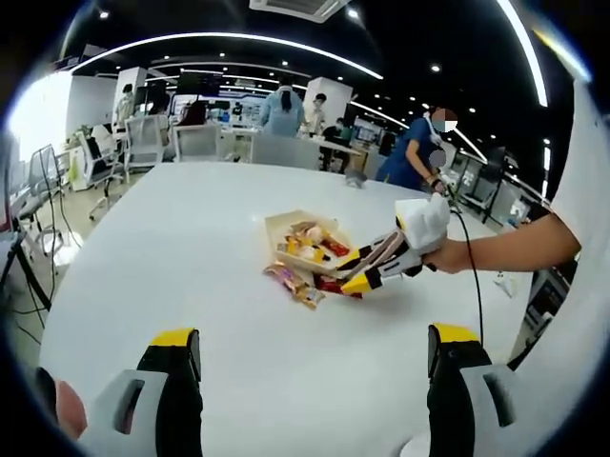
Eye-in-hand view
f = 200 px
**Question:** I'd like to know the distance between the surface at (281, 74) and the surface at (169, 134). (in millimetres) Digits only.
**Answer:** 5311

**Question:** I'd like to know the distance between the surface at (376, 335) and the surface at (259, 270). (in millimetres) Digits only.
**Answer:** 226

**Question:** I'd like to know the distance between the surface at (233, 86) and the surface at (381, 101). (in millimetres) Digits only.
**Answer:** 4731

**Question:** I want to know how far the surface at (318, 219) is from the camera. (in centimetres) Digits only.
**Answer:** 51.5

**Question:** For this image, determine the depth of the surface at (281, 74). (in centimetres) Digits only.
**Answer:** 482.8

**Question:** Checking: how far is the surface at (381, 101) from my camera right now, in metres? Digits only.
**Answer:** 4.826

